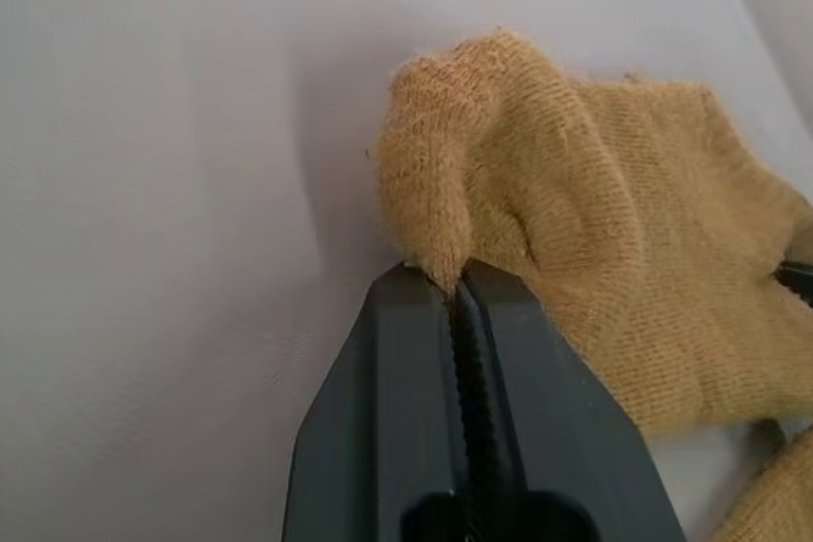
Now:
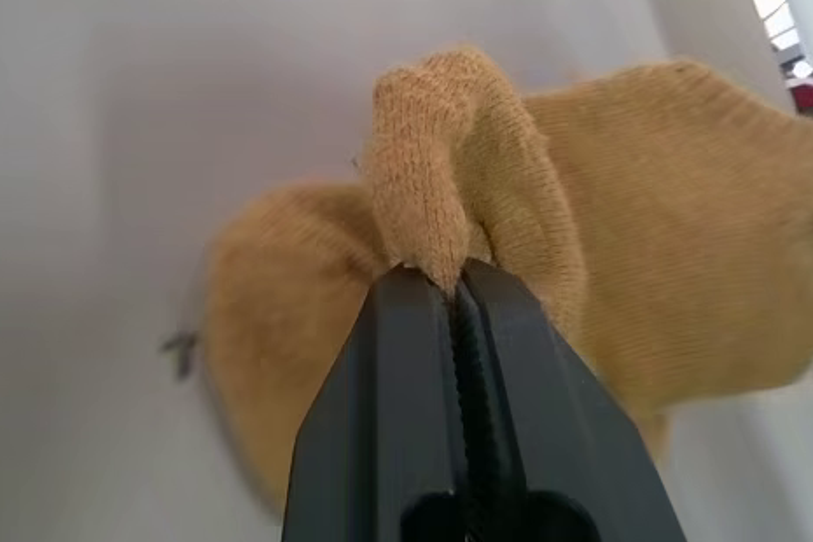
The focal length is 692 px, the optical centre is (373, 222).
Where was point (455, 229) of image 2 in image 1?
moved
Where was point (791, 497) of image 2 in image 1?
out of view
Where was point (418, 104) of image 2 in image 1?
moved
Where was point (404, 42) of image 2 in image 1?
hidden
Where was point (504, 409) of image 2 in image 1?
on the gripper
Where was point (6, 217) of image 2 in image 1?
out of view
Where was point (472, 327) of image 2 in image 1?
on the gripper
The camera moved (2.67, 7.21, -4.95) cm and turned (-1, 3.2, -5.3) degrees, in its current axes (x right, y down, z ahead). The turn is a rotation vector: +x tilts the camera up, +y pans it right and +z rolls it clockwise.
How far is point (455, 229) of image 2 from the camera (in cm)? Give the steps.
Match in image 1: it moved, so can't triangulate
Depth by eye: about 9.2 cm
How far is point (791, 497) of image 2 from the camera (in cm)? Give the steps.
Match in image 1: out of view, so can't triangulate
Depth by eye: about 30.4 cm
